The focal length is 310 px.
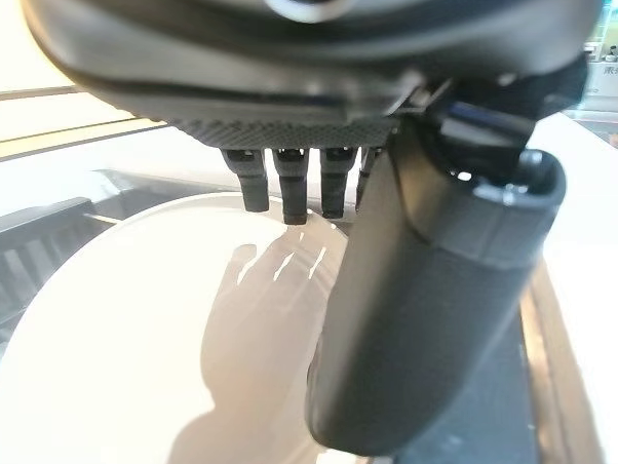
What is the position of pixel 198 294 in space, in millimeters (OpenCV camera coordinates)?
(-59, 34, 170)

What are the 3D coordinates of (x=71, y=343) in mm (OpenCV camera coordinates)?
(-124, 59, 168)

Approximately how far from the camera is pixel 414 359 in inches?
2.56

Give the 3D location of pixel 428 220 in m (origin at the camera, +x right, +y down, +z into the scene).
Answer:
(0.021, -0.002, 0.054)

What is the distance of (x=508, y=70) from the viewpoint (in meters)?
0.049

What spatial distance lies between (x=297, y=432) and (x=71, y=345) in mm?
128

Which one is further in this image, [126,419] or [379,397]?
[126,419]

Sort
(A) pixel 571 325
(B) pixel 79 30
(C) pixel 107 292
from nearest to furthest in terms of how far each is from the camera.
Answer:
1. (B) pixel 79 30
2. (A) pixel 571 325
3. (C) pixel 107 292

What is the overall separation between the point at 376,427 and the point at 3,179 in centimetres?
42.3

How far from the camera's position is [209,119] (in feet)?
0.214

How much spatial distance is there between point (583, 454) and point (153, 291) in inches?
7.43

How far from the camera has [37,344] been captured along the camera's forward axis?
16.2 cm

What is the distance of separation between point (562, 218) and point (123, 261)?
0.862 ft

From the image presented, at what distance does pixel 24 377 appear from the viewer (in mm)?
153

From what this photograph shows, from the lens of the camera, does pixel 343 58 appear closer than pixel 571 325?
Yes

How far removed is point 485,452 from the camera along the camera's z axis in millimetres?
84

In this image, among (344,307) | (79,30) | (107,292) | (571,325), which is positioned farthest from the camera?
(107,292)

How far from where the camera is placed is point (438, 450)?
3.47 inches

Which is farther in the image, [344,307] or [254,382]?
[254,382]

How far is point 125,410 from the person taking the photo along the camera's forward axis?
0.506 ft

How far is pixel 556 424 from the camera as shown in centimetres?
8.5

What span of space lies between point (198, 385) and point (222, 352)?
0.057ft

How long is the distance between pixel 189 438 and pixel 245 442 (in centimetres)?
2.8
